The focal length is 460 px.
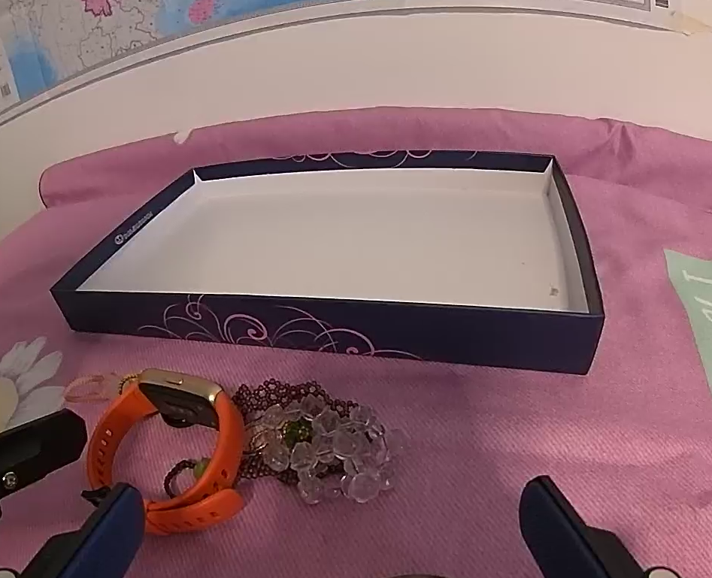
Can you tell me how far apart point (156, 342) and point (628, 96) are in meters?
0.415

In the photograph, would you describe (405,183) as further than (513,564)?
Yes

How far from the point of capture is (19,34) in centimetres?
44.6

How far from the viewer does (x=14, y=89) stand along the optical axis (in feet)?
1.653

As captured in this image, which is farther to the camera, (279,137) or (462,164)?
(279,137)

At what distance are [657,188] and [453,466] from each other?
0.335 meters

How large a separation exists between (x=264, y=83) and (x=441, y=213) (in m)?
0.250

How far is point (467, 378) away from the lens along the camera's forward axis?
0.185m

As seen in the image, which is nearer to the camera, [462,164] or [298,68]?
[462,164]

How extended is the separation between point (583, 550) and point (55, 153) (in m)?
0.732

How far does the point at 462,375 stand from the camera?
7.39 inches

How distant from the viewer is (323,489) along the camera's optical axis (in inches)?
5.81

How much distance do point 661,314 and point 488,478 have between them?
138mm

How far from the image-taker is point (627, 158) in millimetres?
340

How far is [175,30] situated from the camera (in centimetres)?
41.4

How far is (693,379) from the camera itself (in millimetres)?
165

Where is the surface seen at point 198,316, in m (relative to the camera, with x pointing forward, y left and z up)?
(0.217, 0.077, -0.012)

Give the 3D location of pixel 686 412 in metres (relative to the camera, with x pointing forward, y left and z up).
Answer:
(0.152, -0.139, -0.045)

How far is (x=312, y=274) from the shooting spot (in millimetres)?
264

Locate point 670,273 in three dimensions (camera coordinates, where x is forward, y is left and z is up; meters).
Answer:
(0.228, -0.186, 0.017)

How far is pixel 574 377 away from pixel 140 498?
0.168m

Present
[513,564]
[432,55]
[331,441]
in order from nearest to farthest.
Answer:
1. [513,564]
2. [331,441]
3. [432,55]

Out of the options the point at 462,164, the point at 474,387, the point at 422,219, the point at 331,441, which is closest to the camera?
the point at 331,441
